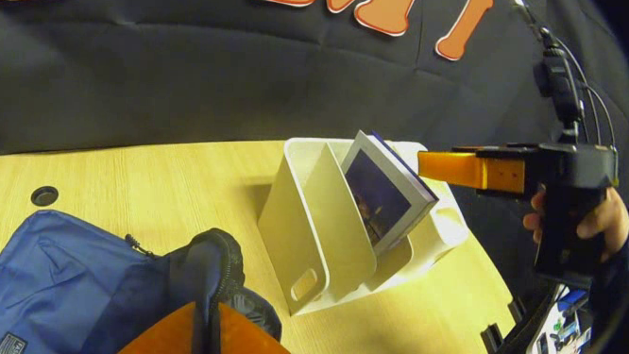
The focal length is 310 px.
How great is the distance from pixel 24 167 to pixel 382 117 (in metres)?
0.895

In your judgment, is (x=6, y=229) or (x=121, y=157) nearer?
(x=6, y=229)

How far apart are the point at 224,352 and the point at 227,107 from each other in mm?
578

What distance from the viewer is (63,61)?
1.066ft

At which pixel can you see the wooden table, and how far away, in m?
[125,190], 0.476 m

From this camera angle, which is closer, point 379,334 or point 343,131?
point 379,334

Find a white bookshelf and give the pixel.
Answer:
(314,218)

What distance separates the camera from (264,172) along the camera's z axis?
2.161 feet

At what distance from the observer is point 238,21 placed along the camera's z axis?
44.1cm

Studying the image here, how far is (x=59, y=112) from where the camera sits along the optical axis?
394 mm

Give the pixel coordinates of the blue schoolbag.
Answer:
(49, 294)

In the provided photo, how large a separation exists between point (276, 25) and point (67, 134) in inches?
18.72

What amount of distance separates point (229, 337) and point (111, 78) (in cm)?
51.1

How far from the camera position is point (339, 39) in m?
0.562

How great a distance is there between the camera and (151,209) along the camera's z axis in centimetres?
47.4

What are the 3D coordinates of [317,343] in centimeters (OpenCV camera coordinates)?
(3.0, 29.0, 41.4)

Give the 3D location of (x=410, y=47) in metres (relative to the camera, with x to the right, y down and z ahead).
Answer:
(0.256, -0.332, 0.637)

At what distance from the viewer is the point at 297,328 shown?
42.3 cm

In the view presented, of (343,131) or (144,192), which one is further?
(343,131)

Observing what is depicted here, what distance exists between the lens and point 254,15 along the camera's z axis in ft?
1.459
